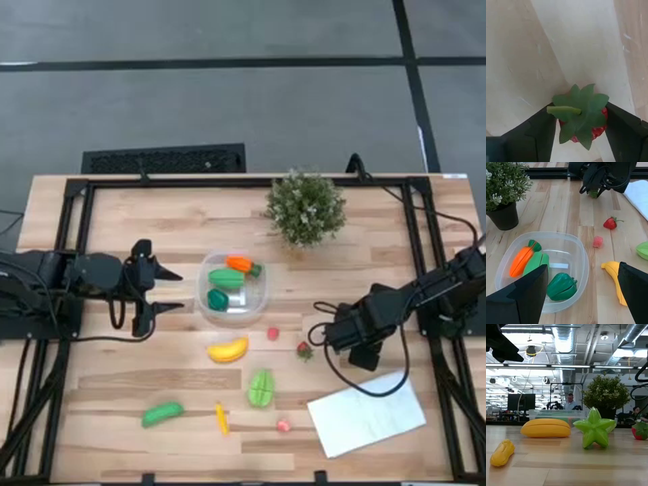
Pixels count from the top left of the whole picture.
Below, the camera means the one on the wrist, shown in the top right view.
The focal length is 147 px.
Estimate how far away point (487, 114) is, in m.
0.10
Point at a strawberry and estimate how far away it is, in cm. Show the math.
Position in the image: (579, 118)
Endpoints: (575, 142), (579, 88)
Size in pixels = √((579 - 575)² + (142 - 88)²) = 54 px
Real size ≈ 3.3 cm
Distance = focal length · real size / size in pixels = 147 · 3.3 / 54 = 9.0 cm
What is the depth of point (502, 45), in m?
0.08
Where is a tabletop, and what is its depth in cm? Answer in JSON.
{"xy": [488, 67], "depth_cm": 8.8}
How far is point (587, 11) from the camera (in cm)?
8.5
